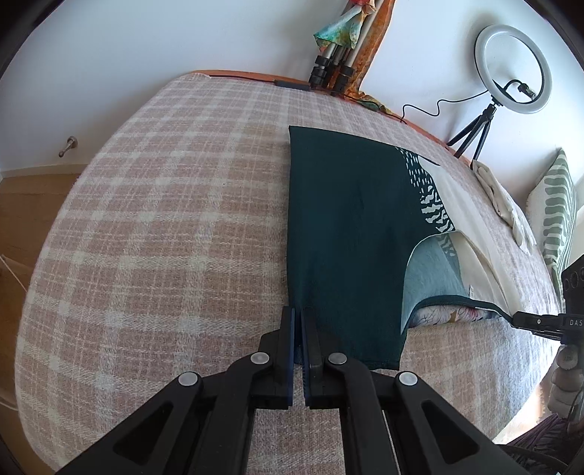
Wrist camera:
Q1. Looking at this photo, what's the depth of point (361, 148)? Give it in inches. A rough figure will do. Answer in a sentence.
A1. The depth is 9 inches.

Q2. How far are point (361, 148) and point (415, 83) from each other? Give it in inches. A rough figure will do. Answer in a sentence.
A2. That's roughly 16 inches.

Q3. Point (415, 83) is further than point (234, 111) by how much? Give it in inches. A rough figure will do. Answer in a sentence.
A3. That's about 6 inches.

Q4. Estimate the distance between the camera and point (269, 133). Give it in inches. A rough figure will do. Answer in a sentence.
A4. It's roughly 10 inches from the lens.

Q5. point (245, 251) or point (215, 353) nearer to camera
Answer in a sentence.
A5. It looks like point (215, 353) is nearer.

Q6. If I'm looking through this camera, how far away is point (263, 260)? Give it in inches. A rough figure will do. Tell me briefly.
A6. 6 inches or so.

